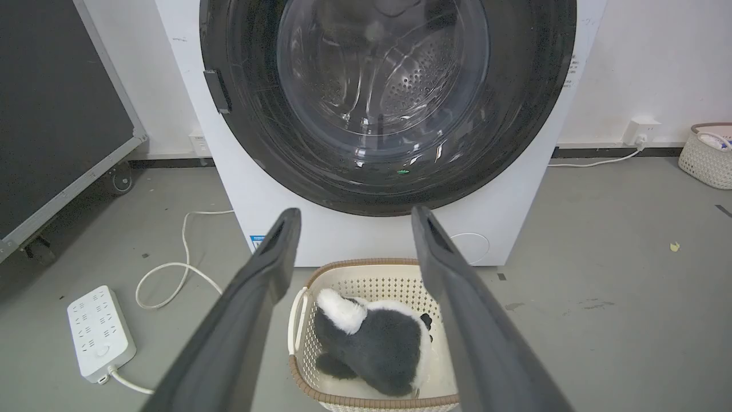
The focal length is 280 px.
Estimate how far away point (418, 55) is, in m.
0.424
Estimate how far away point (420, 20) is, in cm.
38.8
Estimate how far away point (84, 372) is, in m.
0.517
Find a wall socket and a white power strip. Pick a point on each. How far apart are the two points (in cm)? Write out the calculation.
Wall socket: at (641, 129), depth: about 95.5 cm
White power strip: at (105, 348), depth: about 55.8 cm
Difference across the image: about 164.6 cm
Depth difference = 95.5 - 55.8 = 39.7 cm
Total distance = sqrt(difference across the image^2 + depth difference^2) = sqrt(164.6^2 + 39.7^2) = 169.3 cm
